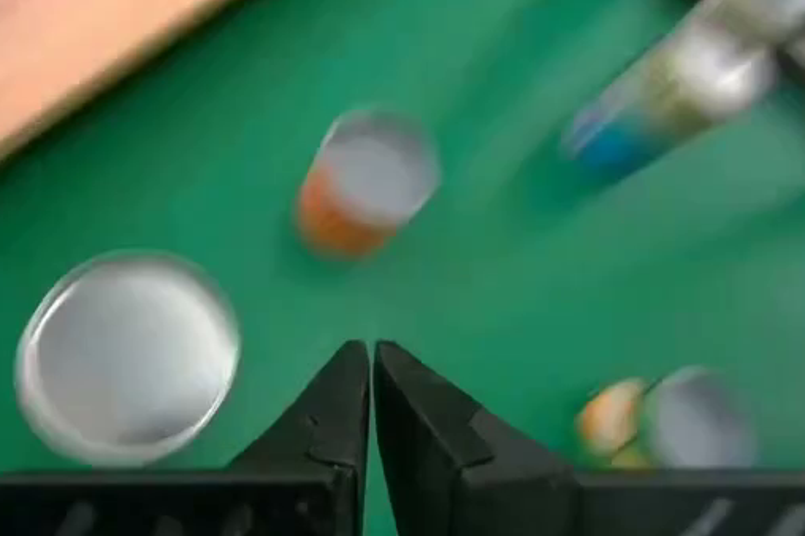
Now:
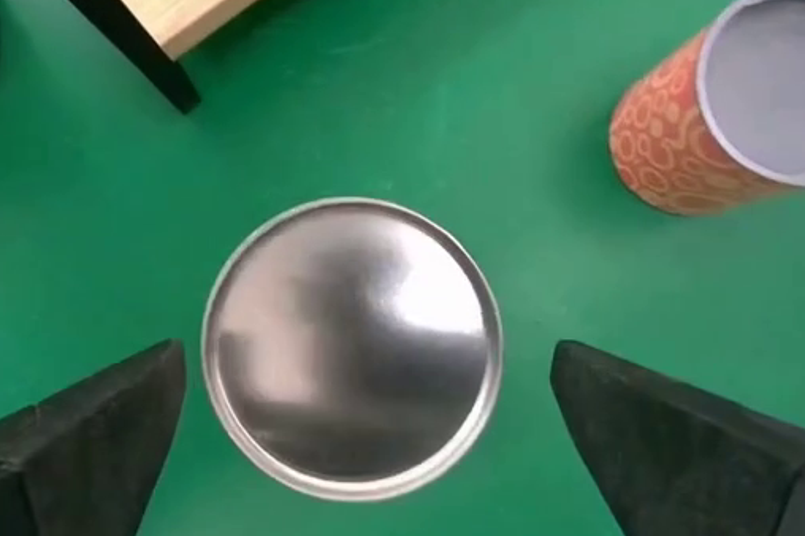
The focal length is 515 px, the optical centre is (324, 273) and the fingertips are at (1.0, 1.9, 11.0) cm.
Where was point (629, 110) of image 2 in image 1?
[303, 197]
